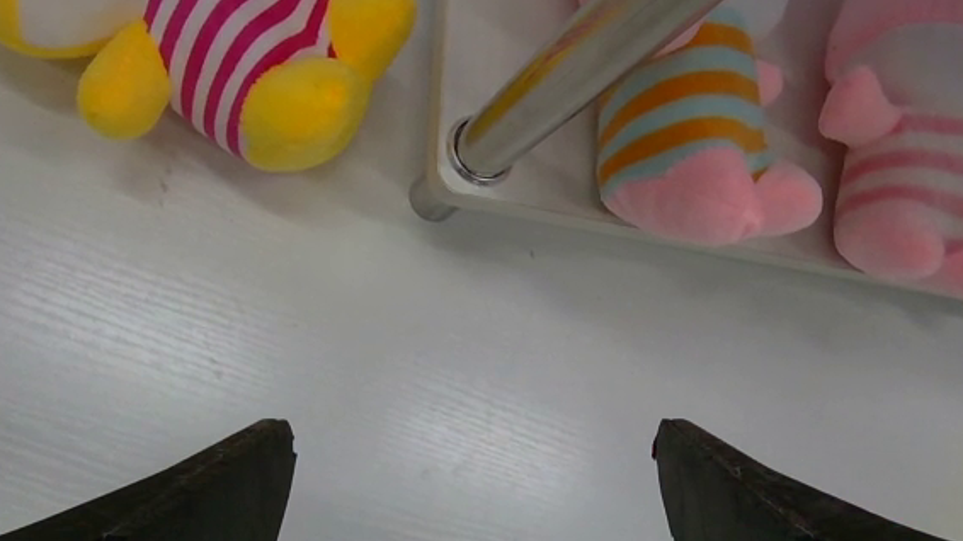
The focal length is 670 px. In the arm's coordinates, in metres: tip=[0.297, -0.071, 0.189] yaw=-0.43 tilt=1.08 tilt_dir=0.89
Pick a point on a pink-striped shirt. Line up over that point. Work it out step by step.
Pink-striped shirt: at (232, 11)
Going straight down, the gripper lands at: (328, 444)
Error right in the image ≈ -0.053 m
Error up in the image ≈ 0.157 m
Image right, in the arm's axes = (cos(yaw), sin(yaw)) = (cos(-0.43), sin(-0.43)) = (0.909, -0.417)
Image up, in the arm's axes = (-sin(yaw), cos(yaw)) = (0.417, 0.909)
Move = error right · image right + error up · image up = -0.053 · (0.909, -0.417) + 0.157 · (0.417, 0.909) = (0.017, 0.165) m
Target = tip + move = (0.297, -0.071) + (0.017, 0.165) = (0.314, 0.094) m
Length of the move = √(0.017² + 0.165²) = 0.166 m
Lined up already (within 0.02 m)? 0.166 ≥ 0.02, so no
